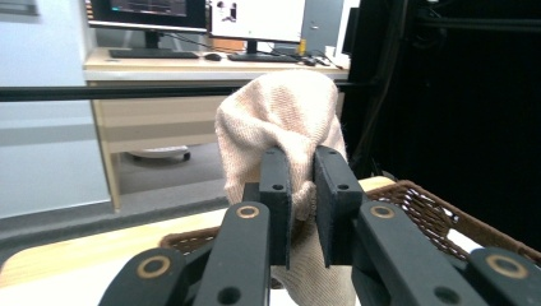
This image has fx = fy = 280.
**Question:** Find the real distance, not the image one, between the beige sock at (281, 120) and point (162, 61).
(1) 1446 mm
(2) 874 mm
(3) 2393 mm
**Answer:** 1

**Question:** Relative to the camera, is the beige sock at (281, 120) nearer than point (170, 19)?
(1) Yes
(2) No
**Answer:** 1

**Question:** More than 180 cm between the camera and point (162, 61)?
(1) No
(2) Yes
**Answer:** 1

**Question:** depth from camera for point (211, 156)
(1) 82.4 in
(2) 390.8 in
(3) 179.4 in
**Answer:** 1

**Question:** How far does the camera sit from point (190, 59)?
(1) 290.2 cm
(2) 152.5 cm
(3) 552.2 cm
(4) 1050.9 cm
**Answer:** 2

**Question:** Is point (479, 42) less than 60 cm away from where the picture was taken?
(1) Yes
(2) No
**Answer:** 2

